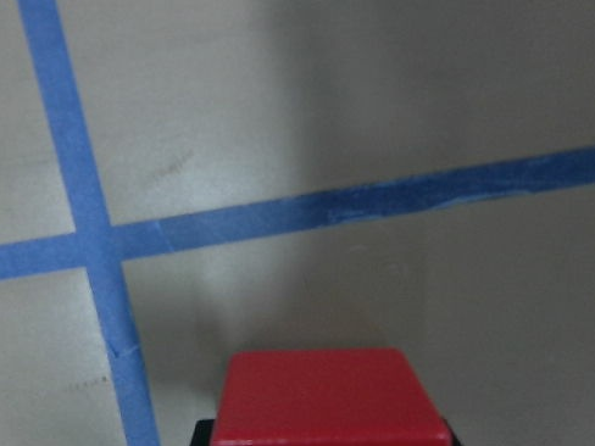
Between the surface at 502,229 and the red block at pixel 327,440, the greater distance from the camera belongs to the surface at 502,229.
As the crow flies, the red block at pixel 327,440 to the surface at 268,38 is 0.100 m.
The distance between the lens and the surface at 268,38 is 0.149 m.
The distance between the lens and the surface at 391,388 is 0.137 m.
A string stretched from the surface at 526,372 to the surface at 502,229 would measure 0.044 m.
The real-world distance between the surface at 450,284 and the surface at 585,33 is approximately 0.074 m.
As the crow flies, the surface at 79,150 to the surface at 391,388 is 0.102 m.
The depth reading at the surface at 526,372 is 0.166 m.
